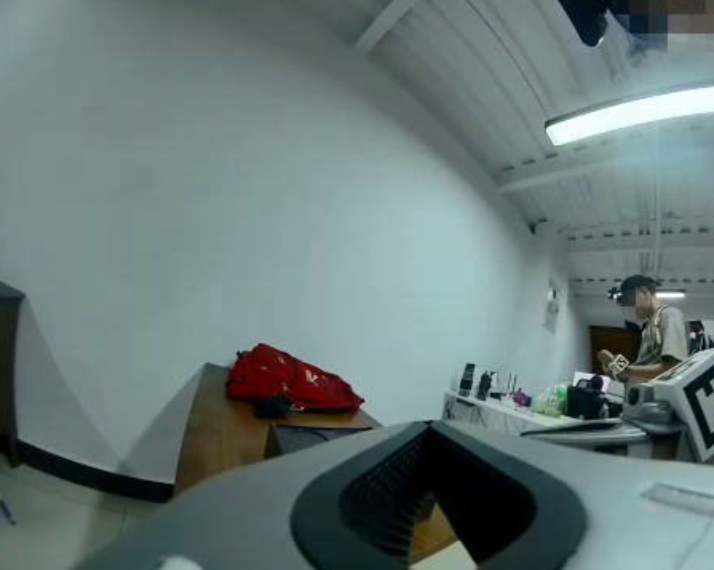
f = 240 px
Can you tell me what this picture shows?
It shows a room with pale walls and a ribbed ceiling, where a red bag lies on a wooden surface and a person in a dark cap stands near a cluttered white table on the right.
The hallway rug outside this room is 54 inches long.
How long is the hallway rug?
54 inches
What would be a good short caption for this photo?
A workroom seen through a wide-angle lens
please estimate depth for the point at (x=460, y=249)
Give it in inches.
66.6 inches
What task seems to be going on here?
Unclear; someone is holding an object near a table
